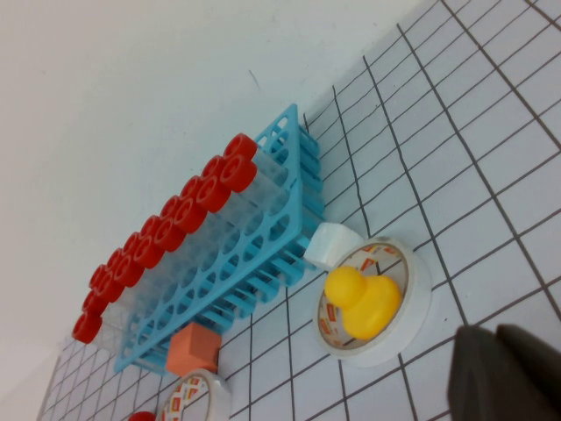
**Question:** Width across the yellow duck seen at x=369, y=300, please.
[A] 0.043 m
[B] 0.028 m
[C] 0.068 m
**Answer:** [A]

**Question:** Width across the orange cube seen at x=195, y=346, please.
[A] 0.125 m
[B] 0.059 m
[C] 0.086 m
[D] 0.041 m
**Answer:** [D]

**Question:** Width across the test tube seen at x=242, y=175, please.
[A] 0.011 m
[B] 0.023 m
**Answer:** [B]

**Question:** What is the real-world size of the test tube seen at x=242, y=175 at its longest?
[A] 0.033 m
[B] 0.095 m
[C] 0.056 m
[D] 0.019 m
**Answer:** [C]

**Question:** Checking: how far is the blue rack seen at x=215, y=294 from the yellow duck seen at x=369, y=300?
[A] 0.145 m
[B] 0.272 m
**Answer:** [A]

